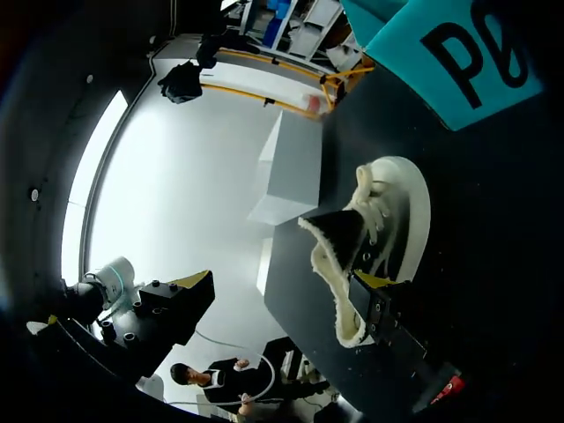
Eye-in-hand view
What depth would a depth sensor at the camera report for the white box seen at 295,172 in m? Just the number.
0.483
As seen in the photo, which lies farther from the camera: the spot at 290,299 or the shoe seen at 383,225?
spot at 290,299
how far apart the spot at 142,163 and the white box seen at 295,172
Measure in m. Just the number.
1.757
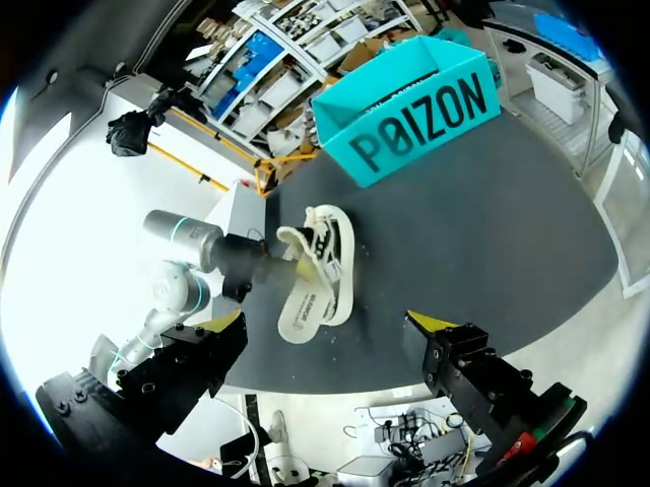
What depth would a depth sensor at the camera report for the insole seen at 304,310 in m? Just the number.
0.344
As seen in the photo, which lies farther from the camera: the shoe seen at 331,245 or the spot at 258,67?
spot at 258,67
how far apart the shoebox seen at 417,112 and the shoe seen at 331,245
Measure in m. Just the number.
0.305
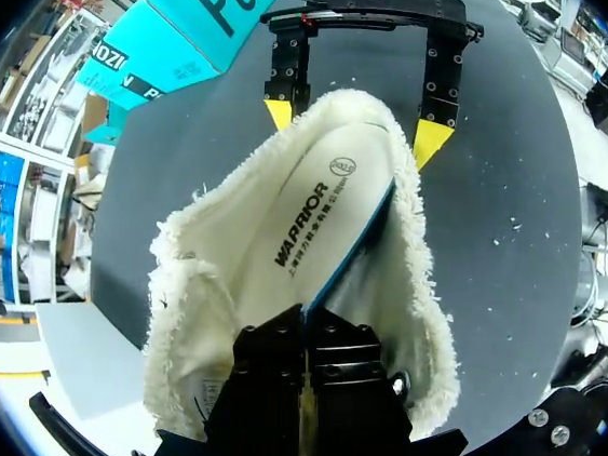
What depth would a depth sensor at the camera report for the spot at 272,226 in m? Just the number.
0.121
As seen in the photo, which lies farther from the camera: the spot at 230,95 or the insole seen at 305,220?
spot at 230,95
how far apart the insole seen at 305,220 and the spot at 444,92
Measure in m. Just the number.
0.104
